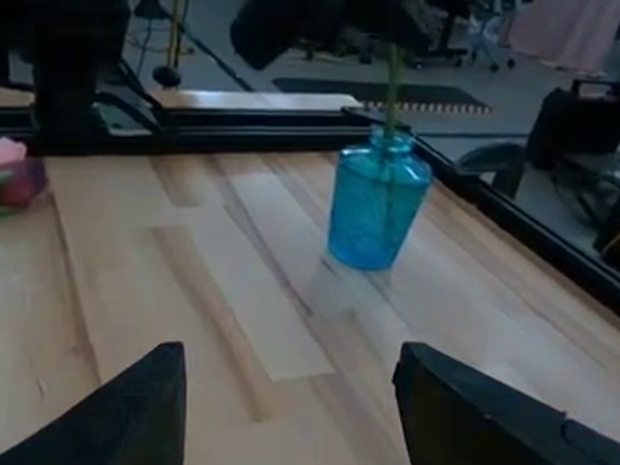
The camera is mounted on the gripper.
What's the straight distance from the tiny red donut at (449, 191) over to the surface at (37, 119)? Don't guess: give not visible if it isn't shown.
not visible
